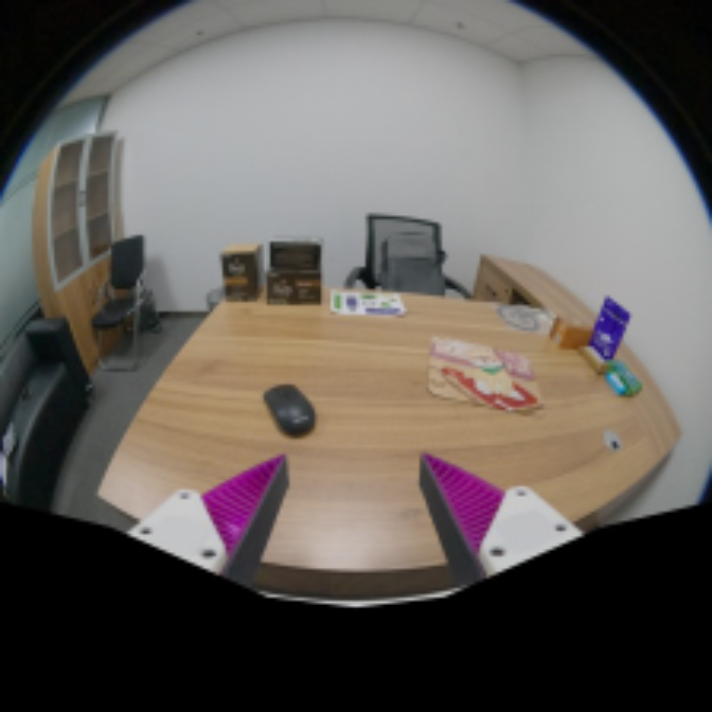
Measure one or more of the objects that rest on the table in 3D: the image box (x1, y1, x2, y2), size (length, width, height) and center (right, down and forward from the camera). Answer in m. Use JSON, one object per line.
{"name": "black computer mouse", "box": [264, 385, 315, 435], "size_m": [0.096, 0.057, 0.029], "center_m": [-0.102, 0.083, 0.408]}

